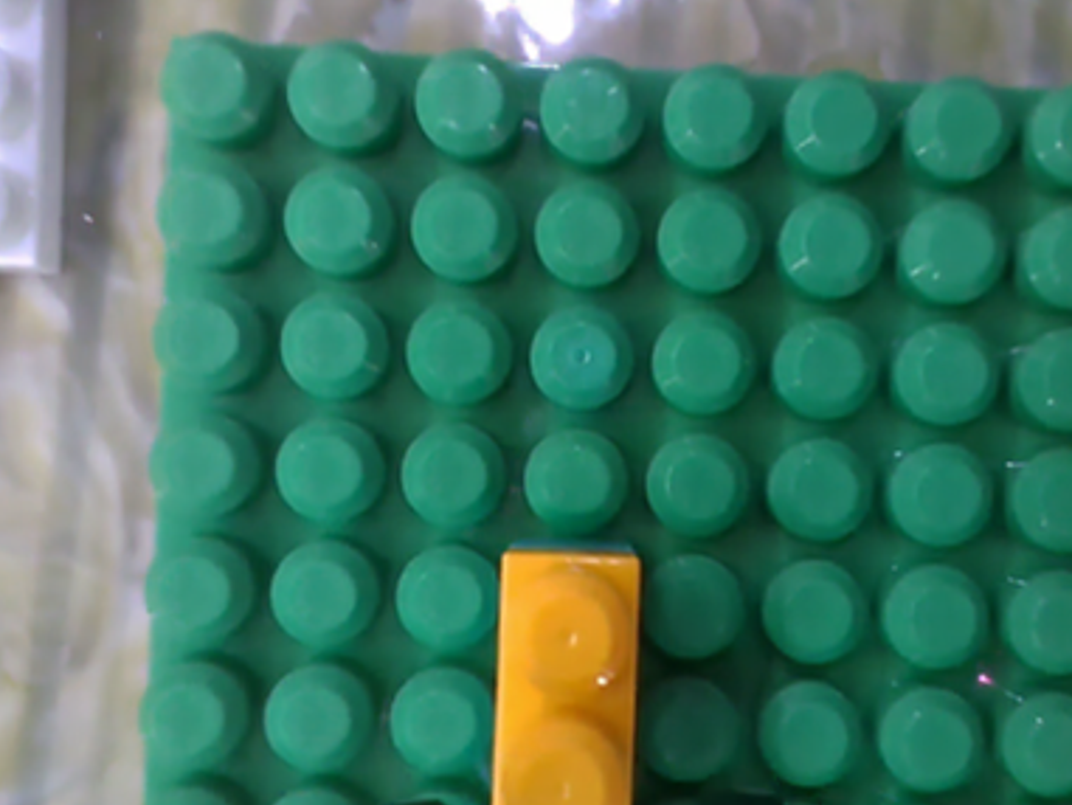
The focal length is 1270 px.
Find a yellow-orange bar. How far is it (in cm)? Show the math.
Pixel: (569, 629)
Opposite edges: (498, 706), (633, 712)
Size in the image = √((633 − 498)² + (712 − 706)²) = 135 px
True size ≈ 3.0 cm
Depth = focal length × true size / size in the image = 1270 × 3.0 / 135 = 28.2 cm
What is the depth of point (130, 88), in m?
0.38
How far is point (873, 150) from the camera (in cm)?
32.4
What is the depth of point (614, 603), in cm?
26.9
